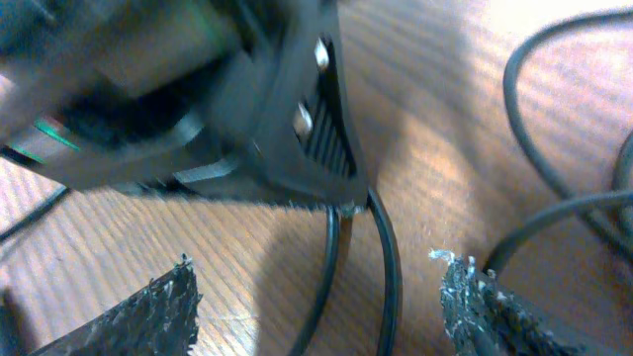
So how far away from us is the spot at pixel <22, 339> in this picture in centimetres? Use a full sentence.
Answer: Relative to the camera, the spot at pixel <22, 339> sits at a depth of 13.2cm.
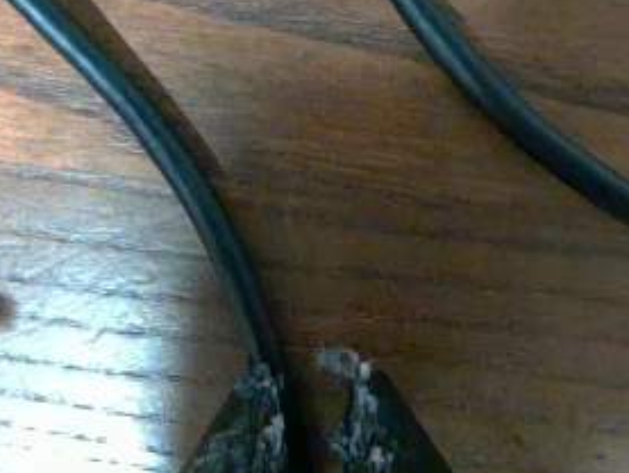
So how far away from us is the spot at pixel <241, 103> in this picture in centimetres? Use a full sentence.
Answer: Relative to the camera, the spot at pixel <241, 103> sits at a depth of 9.4cm.
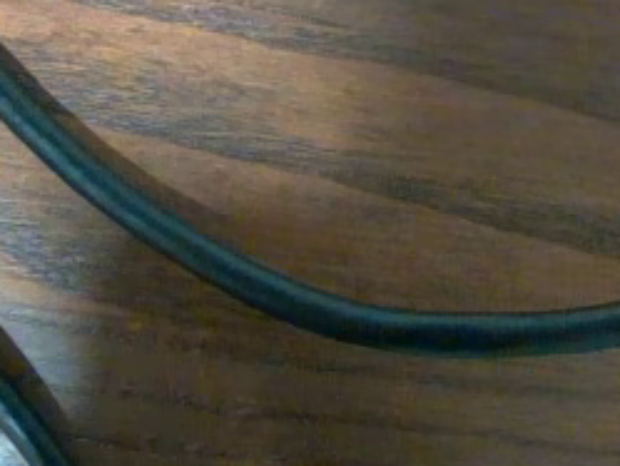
So how far away from us is the spot at pixel <606, 36> in this picture in centimetres? Use a full sentence.
Answer: Relative to the camera, the spot at pixel <606, 36> sits at a depth of 10.1cm.
